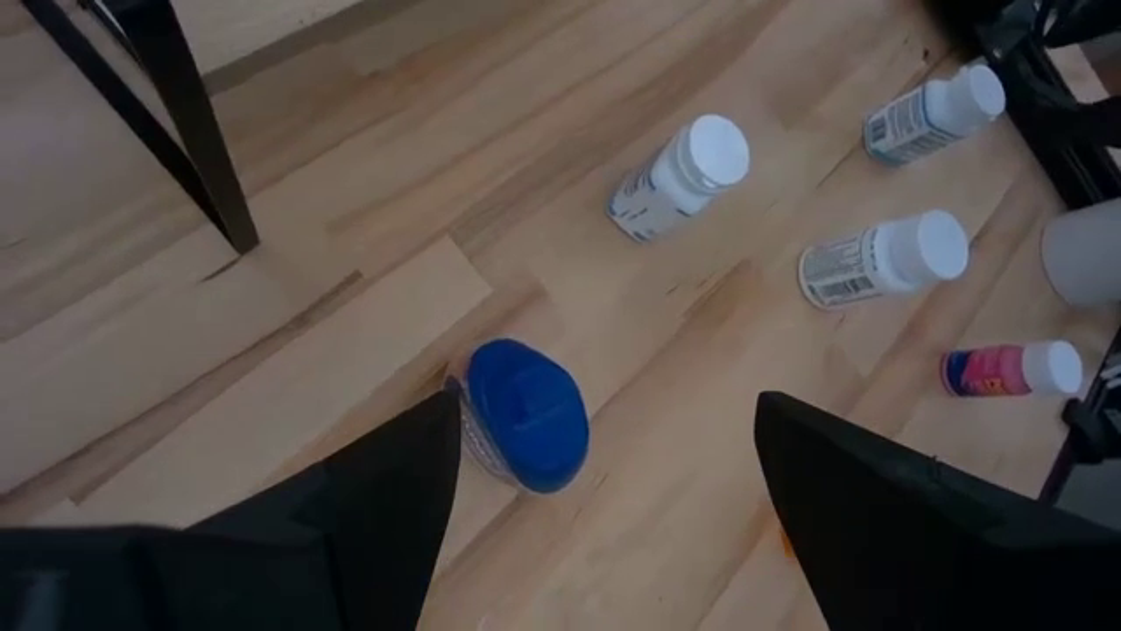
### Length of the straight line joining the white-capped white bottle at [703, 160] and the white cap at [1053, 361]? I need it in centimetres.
30.9 centimetres

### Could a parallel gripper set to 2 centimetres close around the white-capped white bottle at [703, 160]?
no

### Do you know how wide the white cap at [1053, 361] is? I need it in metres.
0.039 metres

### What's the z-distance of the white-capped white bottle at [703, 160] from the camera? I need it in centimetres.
29.0 centimetres

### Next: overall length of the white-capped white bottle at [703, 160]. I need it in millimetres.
89 millimetres

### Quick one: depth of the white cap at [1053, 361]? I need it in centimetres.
39.1 centimetres

